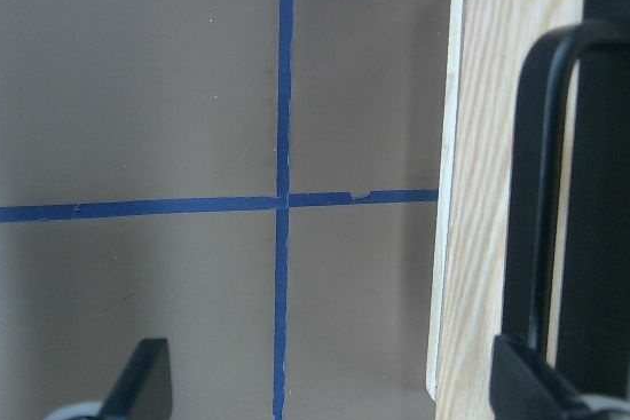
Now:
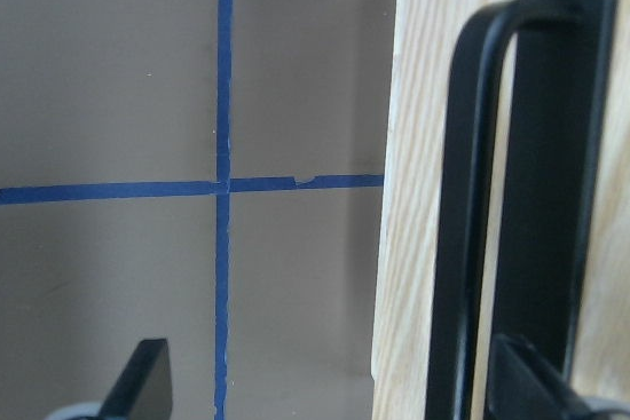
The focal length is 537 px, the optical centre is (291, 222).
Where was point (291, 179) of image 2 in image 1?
[347, 194]
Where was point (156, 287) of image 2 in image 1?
[219, 298]
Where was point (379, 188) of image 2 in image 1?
[434, 203]
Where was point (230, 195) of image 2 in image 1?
[289, 209]
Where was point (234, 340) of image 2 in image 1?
[292, 350]
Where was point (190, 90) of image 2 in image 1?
[253, 111]
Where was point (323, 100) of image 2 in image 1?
[379, 117]
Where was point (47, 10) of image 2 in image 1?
[125, 41]
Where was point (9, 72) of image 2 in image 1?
[90, 98]
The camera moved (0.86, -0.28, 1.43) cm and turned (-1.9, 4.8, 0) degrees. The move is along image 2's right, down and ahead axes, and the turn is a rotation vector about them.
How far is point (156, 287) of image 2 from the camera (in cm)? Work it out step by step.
Match in image 1: (219, 298)
Lens distortion: small
Corrected for the turn = (219, 298) rotated by (1.9, -4.8, 0) degrees = (173, 281)
Shift in x = 173 - 156 = 17 px
Pixels from centre = 173 - 291 = -118 px
Depth = (focal length * move right - pixels from centre * move ahead) / shift = (537 * 0.86 - (-118) * 1.43) / 17 = (461.82 - (-168.74)) / 17 = 630.56 / 17 = 37.1 cm
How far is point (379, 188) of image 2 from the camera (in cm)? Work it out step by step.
Match in image 1: (434, 203)
Lens distortion: small
Corrected for the turn = (434, 203) rotated by (1.9, -4.8, 0) degrees = (387, 186)
Shift in x = 387 - 379 = 8 px, too small to triangulate
Estimated depth: about 41.5 cm
